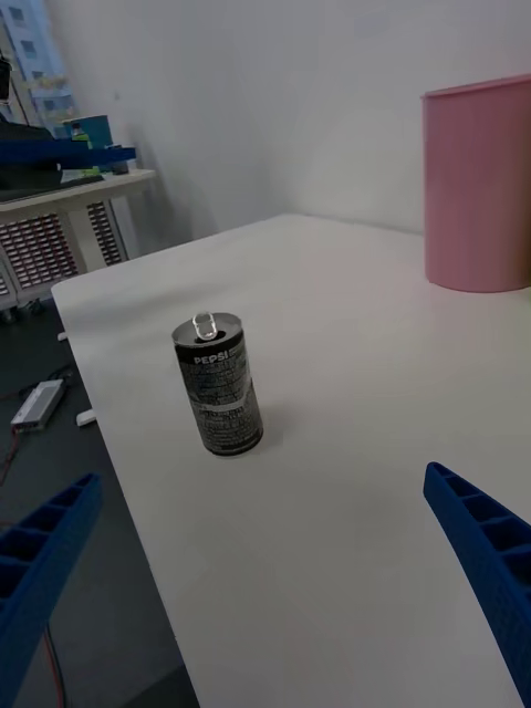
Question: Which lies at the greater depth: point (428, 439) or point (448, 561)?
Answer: point (428, 439)

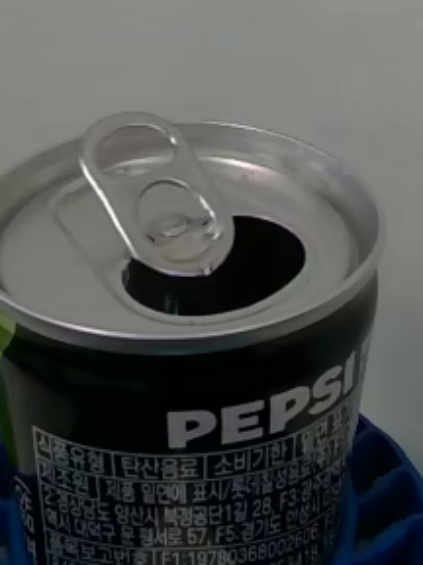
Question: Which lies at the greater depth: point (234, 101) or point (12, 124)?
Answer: point (12, 124)

